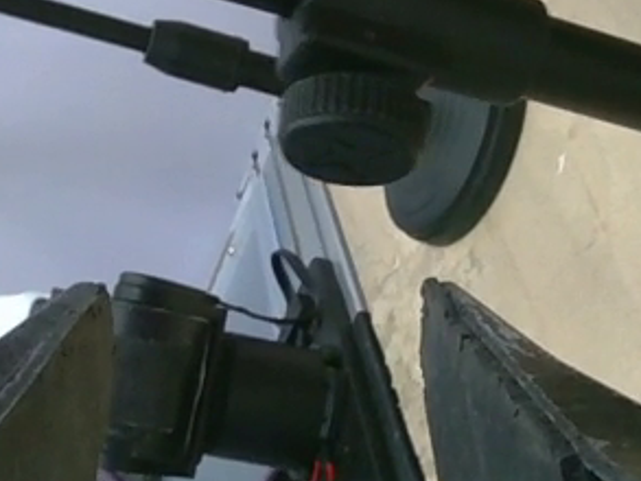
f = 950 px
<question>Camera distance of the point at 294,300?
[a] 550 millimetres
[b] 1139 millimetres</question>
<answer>a</answer>
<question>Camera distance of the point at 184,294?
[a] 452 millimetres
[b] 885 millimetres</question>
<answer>a</answer>
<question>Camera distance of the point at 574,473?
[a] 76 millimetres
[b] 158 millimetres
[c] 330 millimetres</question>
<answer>a</answer>
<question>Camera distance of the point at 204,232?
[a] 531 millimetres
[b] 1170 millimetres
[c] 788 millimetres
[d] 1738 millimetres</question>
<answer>c</answer>
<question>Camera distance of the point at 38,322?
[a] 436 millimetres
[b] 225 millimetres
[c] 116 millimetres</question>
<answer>c</answer>
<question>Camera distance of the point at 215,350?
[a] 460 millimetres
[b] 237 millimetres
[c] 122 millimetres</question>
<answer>a</answer>
